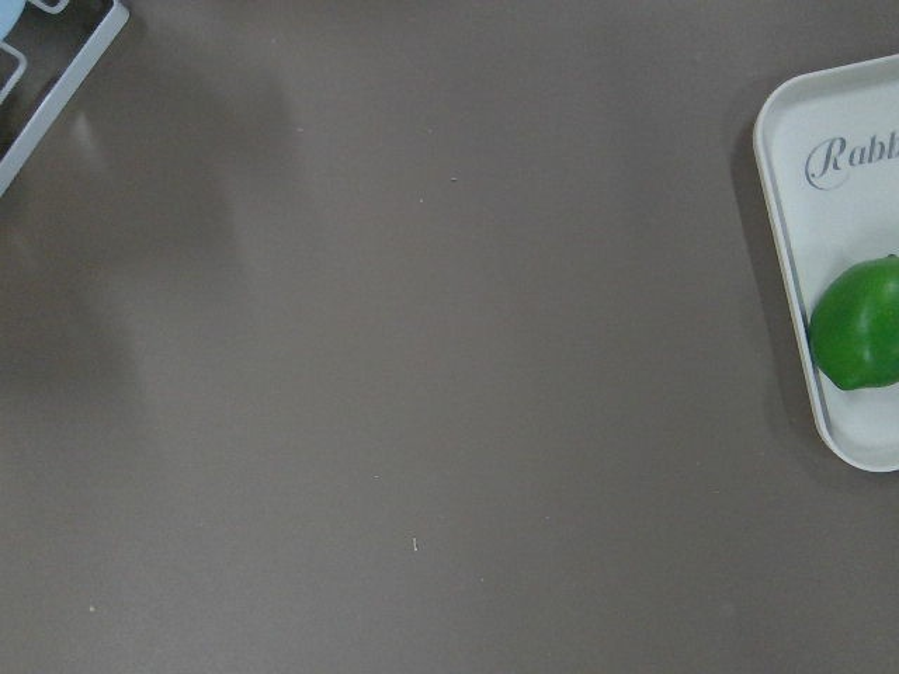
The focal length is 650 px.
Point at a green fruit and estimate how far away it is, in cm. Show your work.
Location: (853, 326)
Endpoints: (854, 266), (854, 388)
Size in pixels = 388 − 266 = 122 px
Actual size ≈ 6.4 cm
Distance from the camera = focal length × actual size ÷ size in pixels = 650 × 6.4 ÷ 122 = 34.1 cm
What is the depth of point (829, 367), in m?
0.338
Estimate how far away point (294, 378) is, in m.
0.367
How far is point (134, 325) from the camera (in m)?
0.367
